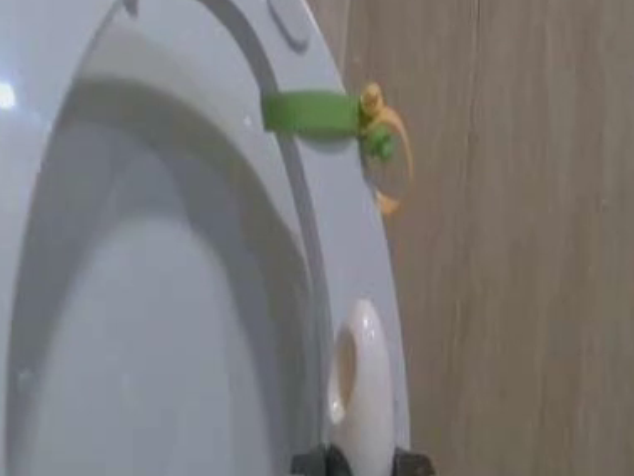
Give the depth of the spot at pixel x=291, y=74 relative to the camera.
A. 23.7 cm
B. 40.0 cm
C. 14.1 cm
D. 67.3 cm
-> B
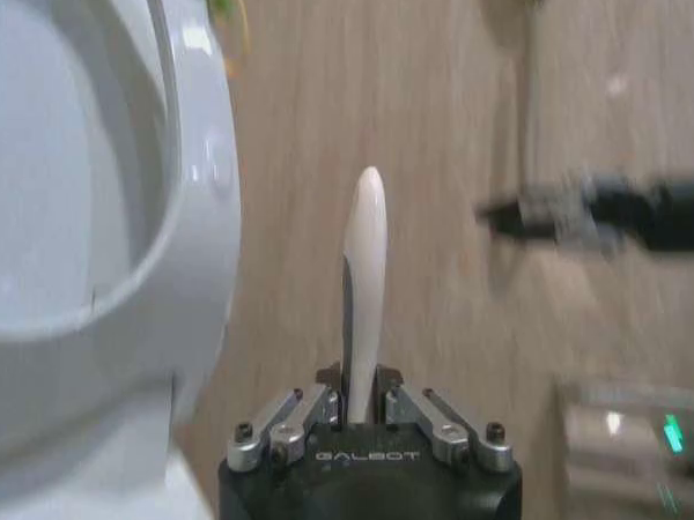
Give the depth of the spot at pixel x=677, y=368 relative to the camera.
A. 50.9 cm
B. 26.9 cm
-> A
